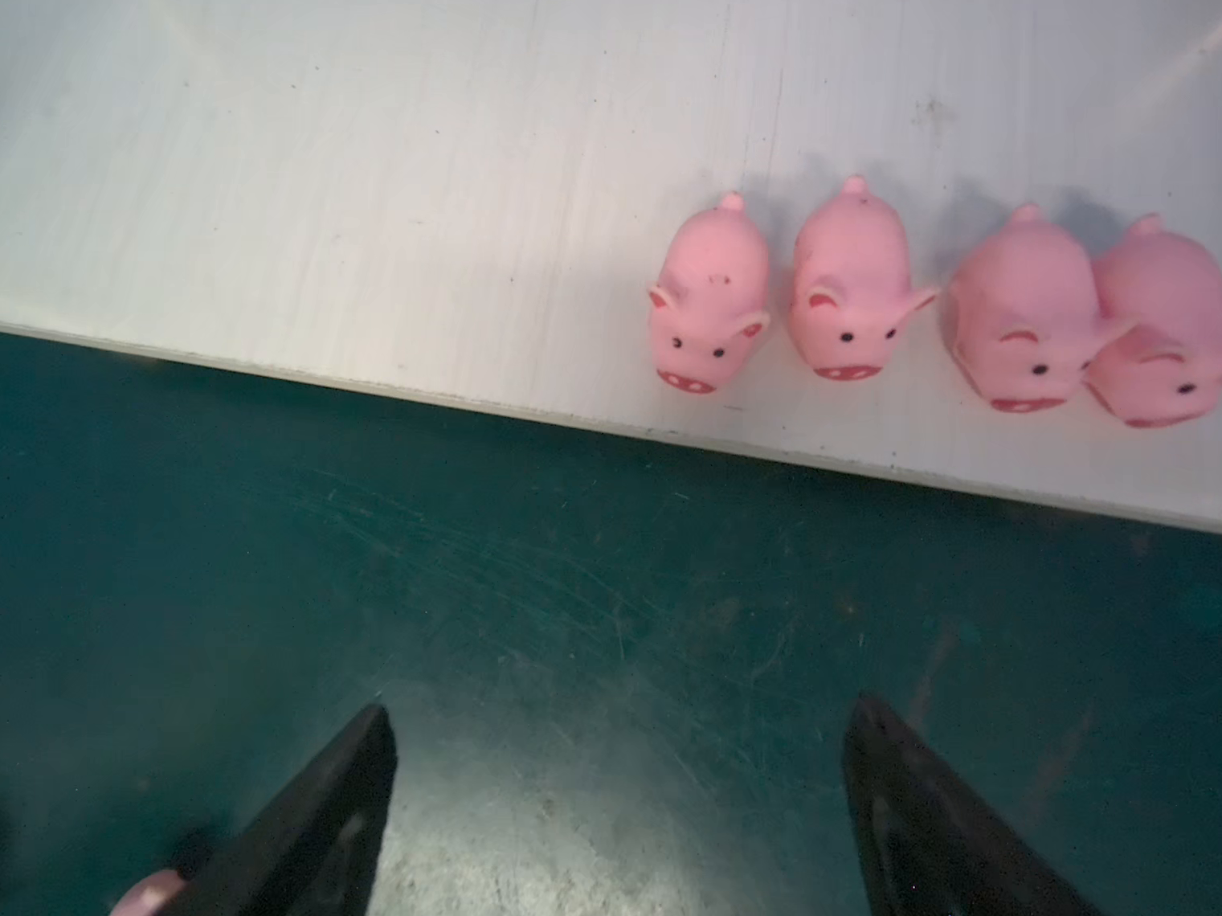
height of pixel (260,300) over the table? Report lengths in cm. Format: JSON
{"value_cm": 6}

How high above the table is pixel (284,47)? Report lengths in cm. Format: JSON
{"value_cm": 6}

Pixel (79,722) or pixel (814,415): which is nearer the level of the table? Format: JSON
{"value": "pixel (79,722)"}

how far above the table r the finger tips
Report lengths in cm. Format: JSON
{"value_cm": 12}

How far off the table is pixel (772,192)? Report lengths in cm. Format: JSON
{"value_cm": 6}

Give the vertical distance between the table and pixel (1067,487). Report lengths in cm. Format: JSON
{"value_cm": 6}

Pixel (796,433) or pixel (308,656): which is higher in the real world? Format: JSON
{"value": "pixel (796,433)"}

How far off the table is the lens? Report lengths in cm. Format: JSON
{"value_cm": 23}

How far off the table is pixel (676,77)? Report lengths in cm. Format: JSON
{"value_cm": 6}

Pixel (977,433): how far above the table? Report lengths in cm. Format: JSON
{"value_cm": 6}

